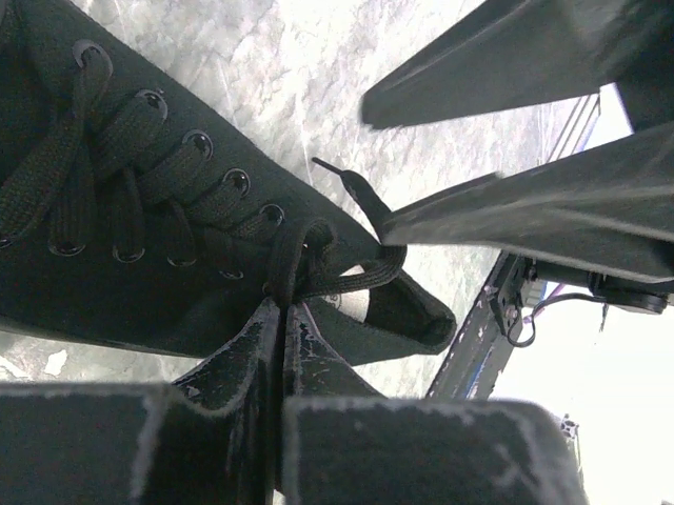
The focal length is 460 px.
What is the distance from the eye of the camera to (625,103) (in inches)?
5.54

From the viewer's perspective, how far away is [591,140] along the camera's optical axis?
0.643 metres

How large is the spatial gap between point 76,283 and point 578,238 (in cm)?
13.6

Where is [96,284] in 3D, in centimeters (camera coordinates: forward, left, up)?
(12.3, 6.8, -0.9)

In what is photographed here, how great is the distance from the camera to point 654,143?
0.283 ft

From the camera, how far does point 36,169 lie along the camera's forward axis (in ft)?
0.320

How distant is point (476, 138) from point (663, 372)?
32.97 inches

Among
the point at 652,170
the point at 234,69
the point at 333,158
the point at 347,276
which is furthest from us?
the point at 333,158

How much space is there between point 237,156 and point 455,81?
65 millimetres

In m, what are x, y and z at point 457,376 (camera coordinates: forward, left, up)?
(0.416, -0.108, -0.112)

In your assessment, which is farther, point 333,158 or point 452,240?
point 333,158

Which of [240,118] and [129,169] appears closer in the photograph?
[129,169]

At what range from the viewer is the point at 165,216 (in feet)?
0.404

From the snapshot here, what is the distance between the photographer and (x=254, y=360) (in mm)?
92

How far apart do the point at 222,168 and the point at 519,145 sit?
0.390 m

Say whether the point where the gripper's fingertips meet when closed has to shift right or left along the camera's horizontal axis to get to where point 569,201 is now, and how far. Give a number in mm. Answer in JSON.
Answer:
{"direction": "right", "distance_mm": 64}

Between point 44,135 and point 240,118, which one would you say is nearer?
point 44,135

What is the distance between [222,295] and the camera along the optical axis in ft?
0.488

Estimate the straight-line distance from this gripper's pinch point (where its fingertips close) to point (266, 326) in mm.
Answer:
35

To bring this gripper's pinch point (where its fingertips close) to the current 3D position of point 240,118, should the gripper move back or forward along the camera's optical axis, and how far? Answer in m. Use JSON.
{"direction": "forward", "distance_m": 0.046}

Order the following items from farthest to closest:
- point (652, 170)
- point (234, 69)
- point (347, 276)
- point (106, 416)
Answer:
point (234, 69), point (347, 276), point (652, 170), point (106, 416)

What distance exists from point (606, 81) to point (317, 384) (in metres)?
0.124

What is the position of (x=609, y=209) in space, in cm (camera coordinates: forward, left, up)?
(10.5, -6.0, 0.9)

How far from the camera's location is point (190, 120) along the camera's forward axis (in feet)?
0.407

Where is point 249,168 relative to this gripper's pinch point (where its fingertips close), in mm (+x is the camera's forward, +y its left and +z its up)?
(-9, 11, 44)

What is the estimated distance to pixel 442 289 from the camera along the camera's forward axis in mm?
370

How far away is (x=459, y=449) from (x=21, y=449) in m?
0.031
